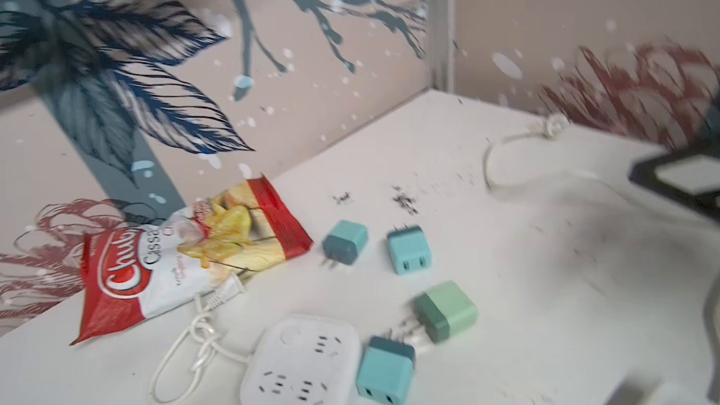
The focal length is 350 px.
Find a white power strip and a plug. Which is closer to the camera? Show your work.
White power strip: at (296, 392), depth ≈ 29.7 cm
Plug: at (407, 242), depth ≈ 39.7 cm
Compare the depths: 29.7 < 39.7
Answer: white power strip
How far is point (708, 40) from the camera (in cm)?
41.3
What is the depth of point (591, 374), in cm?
28.5
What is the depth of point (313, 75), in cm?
61.8
